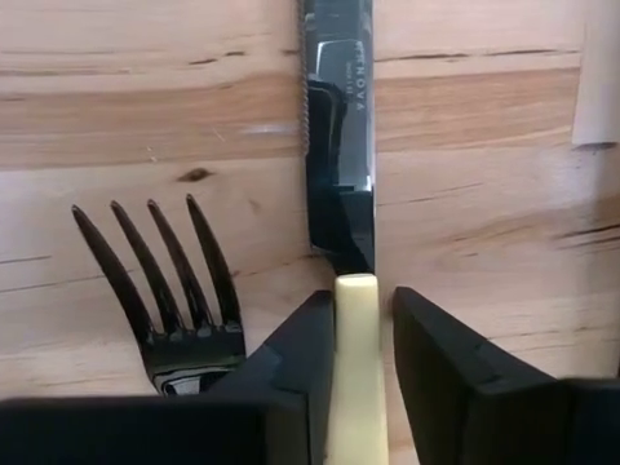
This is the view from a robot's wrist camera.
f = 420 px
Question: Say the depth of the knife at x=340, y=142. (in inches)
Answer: The depth of the knife at x=340, y=142 is 3 inches.

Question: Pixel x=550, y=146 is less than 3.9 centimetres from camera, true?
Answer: no

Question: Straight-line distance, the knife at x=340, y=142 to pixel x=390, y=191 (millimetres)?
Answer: From the knife at x=340, y=142 to pixel x=390, y=191 it is 17 millimetres.

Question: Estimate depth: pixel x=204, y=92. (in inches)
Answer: The camera is separated from pixel x=204, y=92 by 3 inches.

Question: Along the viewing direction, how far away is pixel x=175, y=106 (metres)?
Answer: Relative to the camera, pixel x=175, y=106 sits at a depth of 0.09 metres.

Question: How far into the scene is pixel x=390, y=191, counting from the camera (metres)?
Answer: Along the camera's viewing axis, pixel x=390, y=191 is 0.09 metres out.

